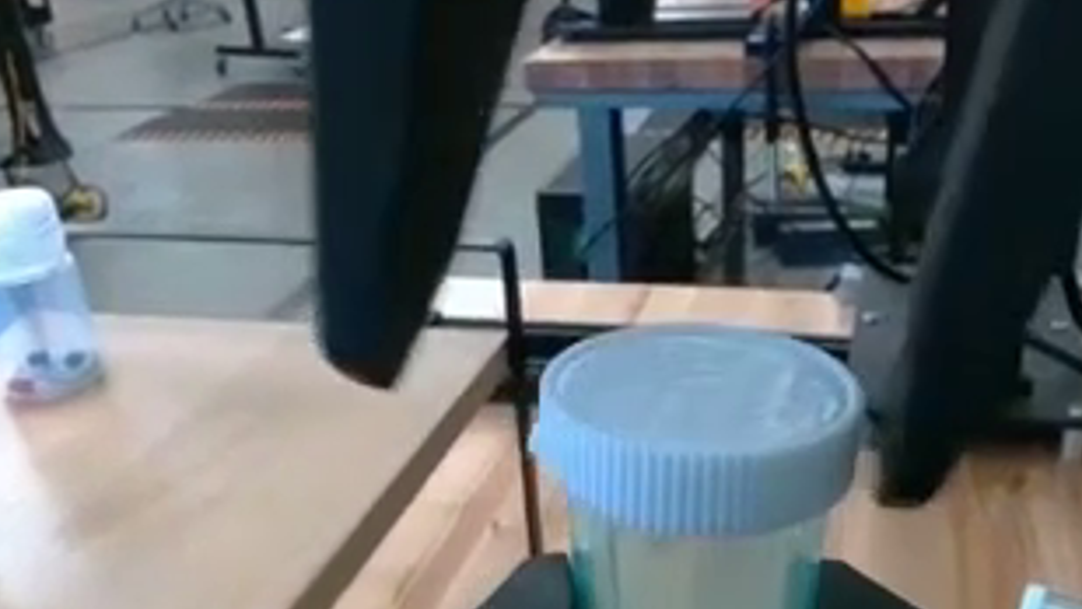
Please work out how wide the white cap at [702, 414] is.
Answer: About 0.025 metres.
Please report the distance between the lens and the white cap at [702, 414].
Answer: About 0.090 metres.
